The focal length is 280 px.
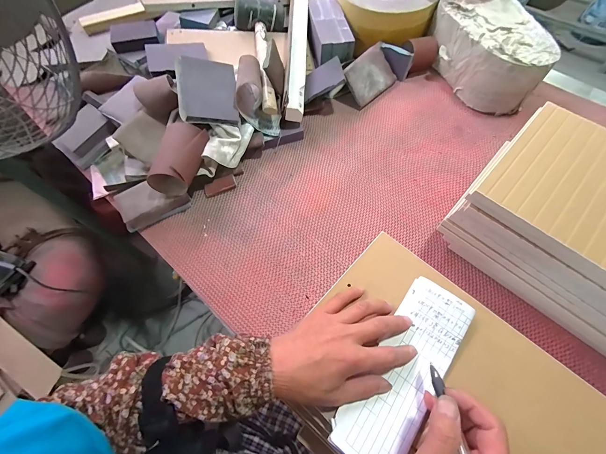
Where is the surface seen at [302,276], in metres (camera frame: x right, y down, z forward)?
(0.000, 0.085, 0.473)

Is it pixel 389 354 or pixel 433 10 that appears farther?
pixel 433 10

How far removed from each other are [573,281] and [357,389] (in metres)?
0.31

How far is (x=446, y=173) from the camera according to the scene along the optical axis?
547mm

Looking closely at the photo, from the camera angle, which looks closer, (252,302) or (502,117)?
(252,302)

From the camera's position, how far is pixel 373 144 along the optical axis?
0.60 meters

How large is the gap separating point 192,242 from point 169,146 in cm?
17.1

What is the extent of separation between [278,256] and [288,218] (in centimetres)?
8.1

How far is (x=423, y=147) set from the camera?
0.58m

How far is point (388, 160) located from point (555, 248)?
0.32 metres

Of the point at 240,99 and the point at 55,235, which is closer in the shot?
the point at 240,99

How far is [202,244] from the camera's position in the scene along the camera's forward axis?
503 millimetres

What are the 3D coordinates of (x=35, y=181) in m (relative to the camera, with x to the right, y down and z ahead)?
(-1.051, -0.177, 1.083)

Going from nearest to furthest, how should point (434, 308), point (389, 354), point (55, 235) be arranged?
point (389, 354), point (434, 308), point (55, 235)

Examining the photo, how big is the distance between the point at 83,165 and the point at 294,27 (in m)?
0.54

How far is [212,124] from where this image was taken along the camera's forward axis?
0.52 m

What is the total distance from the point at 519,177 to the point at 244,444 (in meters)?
0.69

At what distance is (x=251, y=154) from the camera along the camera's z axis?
58.5 centimetres

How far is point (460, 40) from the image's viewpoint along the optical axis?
57.7 cm

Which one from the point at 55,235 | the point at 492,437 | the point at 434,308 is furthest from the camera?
the point at 55,235

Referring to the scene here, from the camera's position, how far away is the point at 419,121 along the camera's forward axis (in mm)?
607

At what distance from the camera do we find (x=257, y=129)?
22.24 inches

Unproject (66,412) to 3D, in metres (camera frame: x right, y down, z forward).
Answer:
(-0.209, 0.164, 0.244)
